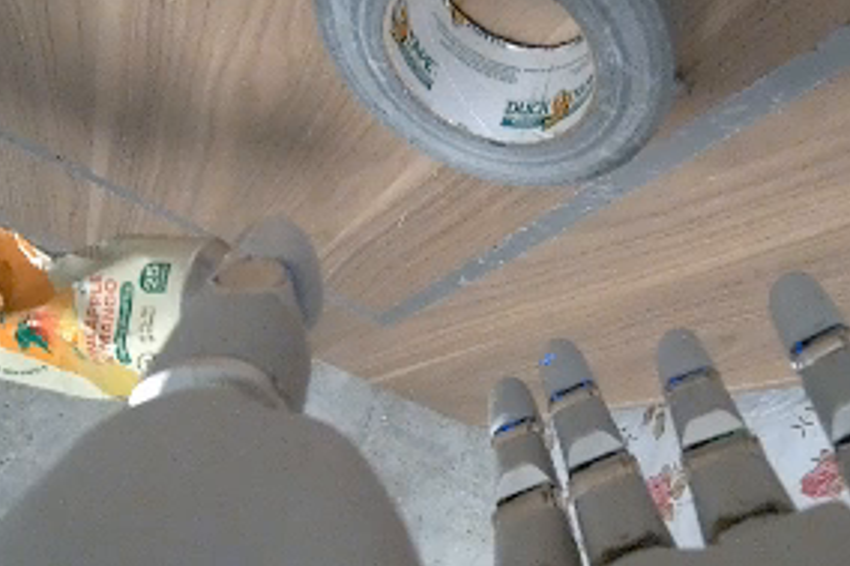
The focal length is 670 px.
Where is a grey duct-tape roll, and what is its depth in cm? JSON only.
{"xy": [534, 112], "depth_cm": 27.4}
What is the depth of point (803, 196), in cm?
33.0
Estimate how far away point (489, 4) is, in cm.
27.7
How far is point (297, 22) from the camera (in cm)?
31.6
